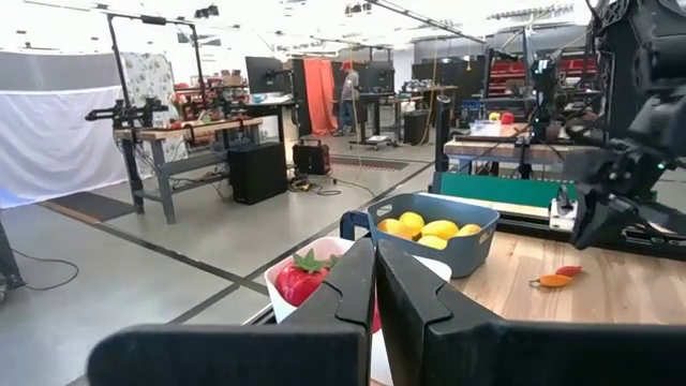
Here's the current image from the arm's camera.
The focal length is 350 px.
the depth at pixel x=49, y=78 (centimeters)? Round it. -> ~379cm
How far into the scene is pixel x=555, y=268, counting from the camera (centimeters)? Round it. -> ~55cm
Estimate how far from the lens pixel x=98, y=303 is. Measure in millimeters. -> ~2051mm
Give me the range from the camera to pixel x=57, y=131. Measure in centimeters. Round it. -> ~390cm
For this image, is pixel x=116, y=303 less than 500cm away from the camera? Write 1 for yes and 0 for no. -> 1
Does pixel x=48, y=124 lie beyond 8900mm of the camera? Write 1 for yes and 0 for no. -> 0
